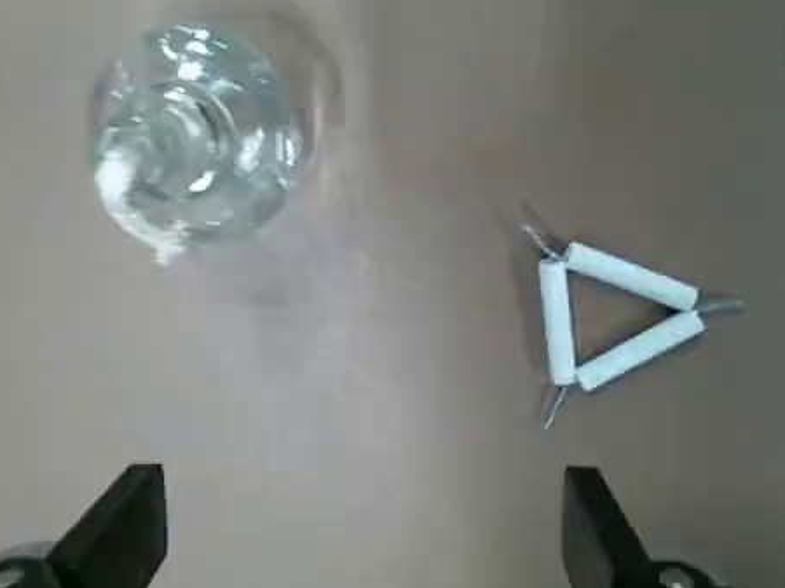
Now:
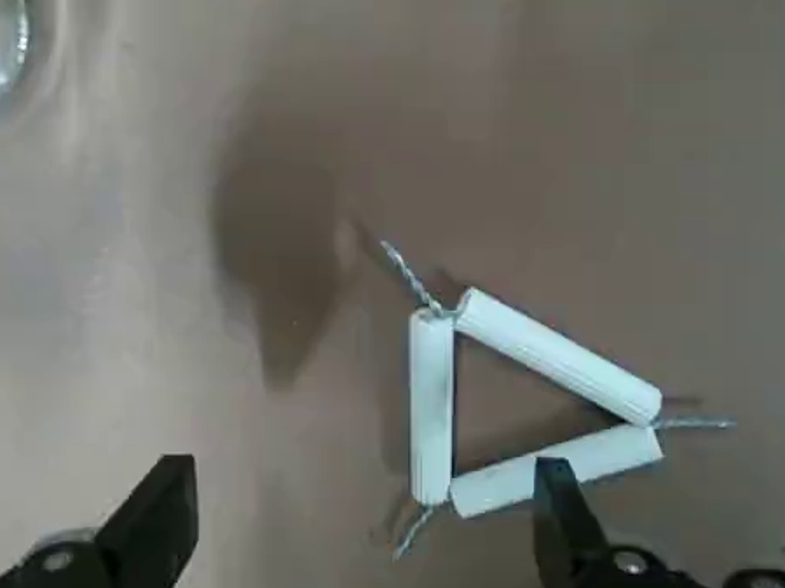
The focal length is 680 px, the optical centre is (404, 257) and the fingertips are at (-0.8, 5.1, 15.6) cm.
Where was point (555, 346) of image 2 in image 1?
[628, 271]
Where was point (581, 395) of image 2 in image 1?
[648, 297]
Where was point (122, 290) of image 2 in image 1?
[357, 282]
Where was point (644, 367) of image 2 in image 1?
[683, 275]
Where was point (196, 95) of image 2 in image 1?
[400, 153]
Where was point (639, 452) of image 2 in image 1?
[689, 328]
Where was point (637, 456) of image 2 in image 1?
[688, 331]
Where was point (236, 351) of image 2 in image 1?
[430, 306]
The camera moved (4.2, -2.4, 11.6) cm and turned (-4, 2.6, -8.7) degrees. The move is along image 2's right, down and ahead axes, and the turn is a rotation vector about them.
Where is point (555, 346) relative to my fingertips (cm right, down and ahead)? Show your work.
Same point in image 1: (628, 271)
Lens distortion: small
With the camera's turn undone = (628, 271) rotated by (4, -2.6, 8.7) degrees = (593, 255)
Parallax in y = 255 - 346 = -91 px
Pixels from centre = 255 - 257 = -2 px
Depth = (focal length × move down - pixels from centre × move ahead) / parallax = (680 × (-2.4) - (-2) × 11.6) / (-91) = (-1632 - (-23.2)) / (-91) = -1608.8 / (-91) = 17.7 cm
Right of the camera = (x - centre x) × depth / focal length = (555 - 404) × 17.7 / 680 = 3.9 cm
Down from the camera = (y - centre y) × depth / focal length = (346 - 257) × 17.7 / 680 = 2.3 cm
From the fingertips = (right, down, depth) - fingertips = (3.9, 2.3, 17.7) - (-0.8, 5.1, 15.6) = (4.7, -2.8, 2.1) cm
Between the fingers? no
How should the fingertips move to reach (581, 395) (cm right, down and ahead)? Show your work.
Same point in image 1: (648, 297)
Lens distortion: small
With the camera's turn undone = (648, 297) rotated by (4, -2.6, 8.7) degrees = (608, 283)
Parallax in y = 283 - 395 = -112 px
Pixels from centre = 283 - 257 = 26 px
Depth = (focal length × move down - pixels from centre × move ahead) / parallax = (680 × (-2.4) - 26 × 11.6) / (-112) = (-1632 - 301.6) / (-112) = -1933.6 / (-112) = 17.3 cm
Right of the camera = (x - centre x) × depth / focal length = (581 - 404) × 17.3 / 680 = 4.5 cm
Down from the camera = (y - centre y) × depth / focal length = (395 - 257) × 17.3 / 680 = 3.5 cm
From the fingertips = (right, down, depth) - fingertips = (4.5, 3.5, 17.3) - (-0.8, 5.1, 15.6) = (5.3, -1.6, 1.7) cm
Between the fingers? no
